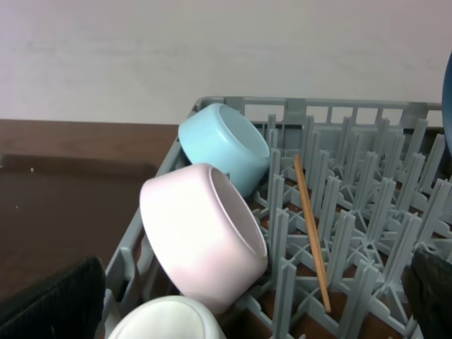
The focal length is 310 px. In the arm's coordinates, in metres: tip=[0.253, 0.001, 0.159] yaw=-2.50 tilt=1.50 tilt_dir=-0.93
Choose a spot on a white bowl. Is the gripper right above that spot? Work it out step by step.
White bowl: at (201, 231)
Spot straight below the gripper: below the picture
Gap right in the picture ≈ -0.032 m
Gap up in the picture ≈ 0.086 m
Picture right, in the arm's axes = (cos(yaw), sin(yaw)) = (cos(-2.50), sin(-2.50)) = (-0.801, -0.598)
Picture up, in the arm's axes = (-sin(yaw), cos(yaw)) = (0.598, -0.801)
Move = gap right × picture right + gap up × picture up = -0.032 × (-0.801, -0.598) + 0.086 × (0.598, -0.801) = (0.077, -0.050) m
Target = tip + move = (0.253, 0.001) + (0.077, -0.050) = (0.330, -0.049) m
Length of the move = √(0.077² + (-0.050)²) = 0.092 m
Lined up (within 0.02 m)? 0.092 ≥ 0.02, so no
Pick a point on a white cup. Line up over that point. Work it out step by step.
White cup: at (164, 321)
Spot straight below the gripper: below the picture
Gap right in the picture ≈ -0.045 m
Gap up in the picture ≈ 0.034 m
Picture right, in the arm's axes = (cos(yaw), sin(yaw)) = (cos(-2.50), sin(-2.50)) = (-0.801, -0.598)
Picture up, in the arm's axes = (-sin(yaw), cos(yaw)) = (0.598, -0.801)
Move = gap right × picture right + gap up × picture up = -0.045 × (-0.801, -0.598) + 0.034 × (0.598, -0.801) = (0.056, 0.000) m
Target = tip + move = (0.253, 0.001) + (0.056, 0.000) = (0.309, 0.001) m
Length of the move = √(0.056² + 0.000²) = 0.056 m
Lined up to begin with (within 0.02 m)? 0.056 ≥ 0.02, so no
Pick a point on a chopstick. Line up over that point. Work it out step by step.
Chopstick: at (312, 236)
Spot straight below the gripper: below the picture
Gap right in the picture ≈ 0.062 m
Gap up in the picture ≈ 0.177 m
Picture right, in the arm's axes = (cos(yaw), sin(yaw)) = (cos(-2.50), sin(-2.50)) = (-0.801, -0.598)
Picture up, in the arm's axes = (-sin(yaw), cos(yaw)) = (0.598, -0.801)
Move = gap right × picture right + gap up × picture up = 0.062 × (-0.801, -0.598) + 0.177 × (0.598, -0.801) = (0.056, -0.179) m
Target = tip + move = (0.253, 0.001) + (0.056, -0.179) = (0.309, -0.178) m
Length of the move = √(0.056² + (-0.179)²) = 0.188 m
Lined up to begin with (within 0.02 m)? 0.188 ≥ 0.02, so no
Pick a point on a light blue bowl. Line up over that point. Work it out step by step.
Light blue bowl: at (226, 141)
Spot straight below the gripper: below the picture
Gap right in the picture ≈ -0.027 m
Gap up in the picture ≈ 0.226 m
Picture right, in the arm's axes = (cos(yaw), sin(yaw)) = (cos(-2.50), sin(-2.50)) = (-0.801, -0.598)
Picture up, in the arm's axes = (-sin(yaw), cos(yaw)) = (0.598, -0.801)
Move = gap right × picture right + gap up × picture up = -0.027 × (-0.801, -0.598) + 0.226 × (0.598, -0.801) = (0.157, -0.165) m
Target = tip + move = (0.253, 0.001) + (0.157, -0.165) = (0.410, -0.164) m
Length of the move = √(0.157² + (-0.165)²) = 0.228 m
Lined up to begin with (within 0.02 m)? 0.228 ≥ 0.02, so no
